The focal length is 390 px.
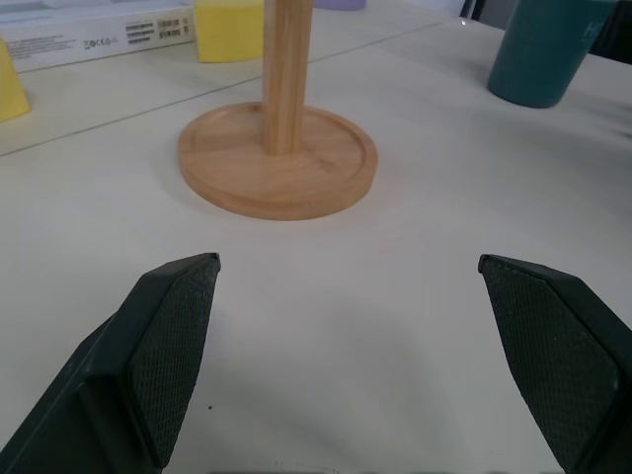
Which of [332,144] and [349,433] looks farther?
[332,144]

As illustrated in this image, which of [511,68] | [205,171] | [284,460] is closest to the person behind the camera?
[284,460]

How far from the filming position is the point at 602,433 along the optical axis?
61mm

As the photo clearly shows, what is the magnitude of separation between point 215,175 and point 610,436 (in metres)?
0.205

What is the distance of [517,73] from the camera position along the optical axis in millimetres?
364

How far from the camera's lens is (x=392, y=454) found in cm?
12.6

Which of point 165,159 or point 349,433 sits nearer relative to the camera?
point 349,433

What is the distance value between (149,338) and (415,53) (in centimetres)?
49.1

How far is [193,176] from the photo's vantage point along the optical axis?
0.728ft

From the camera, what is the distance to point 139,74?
33.7 cm

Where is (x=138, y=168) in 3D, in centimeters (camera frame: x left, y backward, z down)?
(10.7, -23.6, -4.3)

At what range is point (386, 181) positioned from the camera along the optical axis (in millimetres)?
257

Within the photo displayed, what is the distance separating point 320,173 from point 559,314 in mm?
179

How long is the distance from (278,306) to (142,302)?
10.3cm

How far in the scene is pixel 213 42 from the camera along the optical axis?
14.14 inches

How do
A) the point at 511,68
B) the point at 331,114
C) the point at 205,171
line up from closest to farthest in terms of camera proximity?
the point at 205,171, the point at 331,114, the point at 511,68

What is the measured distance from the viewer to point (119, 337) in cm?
6.2

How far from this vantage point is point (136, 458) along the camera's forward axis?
0.212 ft

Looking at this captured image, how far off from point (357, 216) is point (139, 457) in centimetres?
17.7

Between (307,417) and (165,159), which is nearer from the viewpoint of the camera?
(307,417)

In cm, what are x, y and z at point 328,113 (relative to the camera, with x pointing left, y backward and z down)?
(-1.0, -28.9, -9.3)

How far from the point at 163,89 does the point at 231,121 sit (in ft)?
0.315

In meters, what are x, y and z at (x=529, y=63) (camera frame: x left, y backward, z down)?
(-0.197, -0.354, -0.161)
